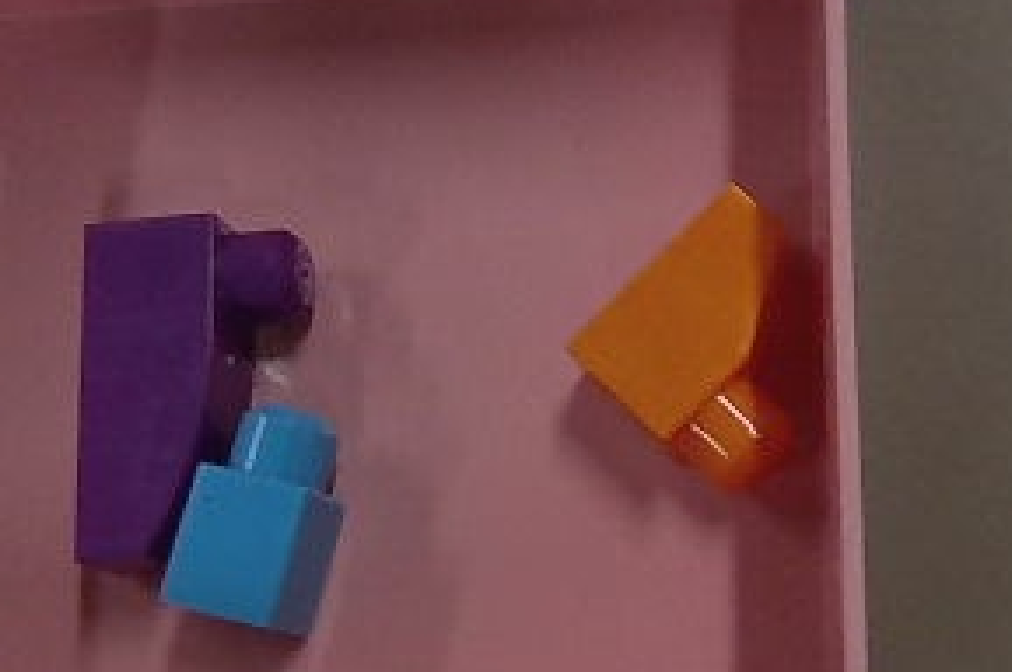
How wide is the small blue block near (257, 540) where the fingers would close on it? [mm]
Approximately 40 mm.
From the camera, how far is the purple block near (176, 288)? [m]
Approximately 0.439 m.
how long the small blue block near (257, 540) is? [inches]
It's about 2.3 in long.
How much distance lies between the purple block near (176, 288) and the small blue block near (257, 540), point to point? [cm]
~7.4 cm
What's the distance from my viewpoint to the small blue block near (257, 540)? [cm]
It's roughly 42.1 cm from the lens.
